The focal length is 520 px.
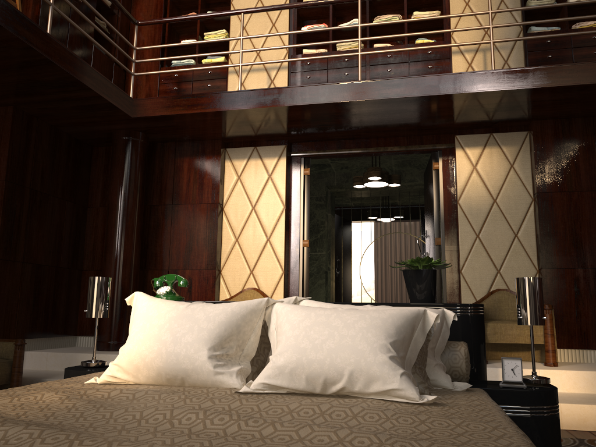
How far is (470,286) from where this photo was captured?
4.21 metres

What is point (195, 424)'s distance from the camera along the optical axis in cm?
105

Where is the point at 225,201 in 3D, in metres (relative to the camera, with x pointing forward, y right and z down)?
(4.81, -0.67, -0.20)

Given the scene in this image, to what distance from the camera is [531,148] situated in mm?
4276

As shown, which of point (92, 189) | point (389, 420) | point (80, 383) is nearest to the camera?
point (389, 420)

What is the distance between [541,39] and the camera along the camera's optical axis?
4493 millimetres

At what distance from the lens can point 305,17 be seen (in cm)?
530

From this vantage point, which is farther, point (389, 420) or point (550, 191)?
point (550, 191)

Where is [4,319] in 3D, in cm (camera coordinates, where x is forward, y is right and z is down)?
(396, -225, 73)

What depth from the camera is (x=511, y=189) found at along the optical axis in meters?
4.28

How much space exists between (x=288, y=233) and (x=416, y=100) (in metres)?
1.66

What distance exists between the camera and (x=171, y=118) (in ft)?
14.2

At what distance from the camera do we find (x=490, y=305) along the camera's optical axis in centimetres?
400

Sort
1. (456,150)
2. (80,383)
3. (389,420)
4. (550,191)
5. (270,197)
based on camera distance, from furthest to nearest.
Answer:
1. (270,197)
2. (456,150)
3. (550,191)
4. (80,383)
5. (389,420)

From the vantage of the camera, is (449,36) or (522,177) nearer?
(522,177)

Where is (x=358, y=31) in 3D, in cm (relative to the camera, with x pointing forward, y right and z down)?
(405, 48, -151)

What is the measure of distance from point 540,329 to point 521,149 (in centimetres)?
153

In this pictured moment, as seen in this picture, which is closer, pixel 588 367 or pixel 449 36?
pixel 588 367

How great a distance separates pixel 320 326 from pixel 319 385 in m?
0.17

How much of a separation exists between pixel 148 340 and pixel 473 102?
3.19 metres

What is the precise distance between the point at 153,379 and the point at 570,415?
2400mm

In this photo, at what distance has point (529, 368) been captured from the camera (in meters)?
3.41

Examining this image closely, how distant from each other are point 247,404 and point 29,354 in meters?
3.59
